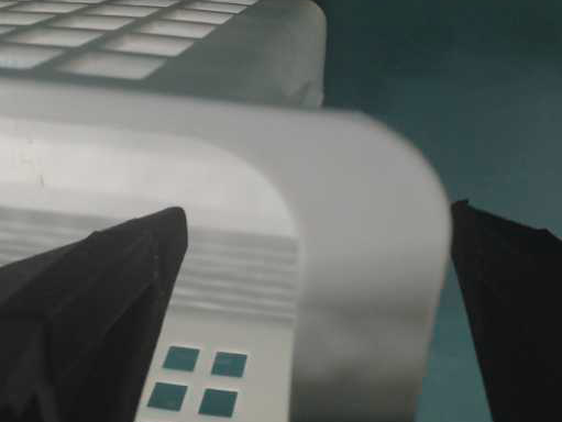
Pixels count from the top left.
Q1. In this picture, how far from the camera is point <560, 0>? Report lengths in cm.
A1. 17.7

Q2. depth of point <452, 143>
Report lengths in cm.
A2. 19.9

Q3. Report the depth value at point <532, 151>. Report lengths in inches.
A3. 7.7

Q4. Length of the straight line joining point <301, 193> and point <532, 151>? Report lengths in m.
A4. 0.138

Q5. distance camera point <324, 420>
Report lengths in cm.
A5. 9.3

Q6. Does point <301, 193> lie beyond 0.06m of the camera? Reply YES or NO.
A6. YES

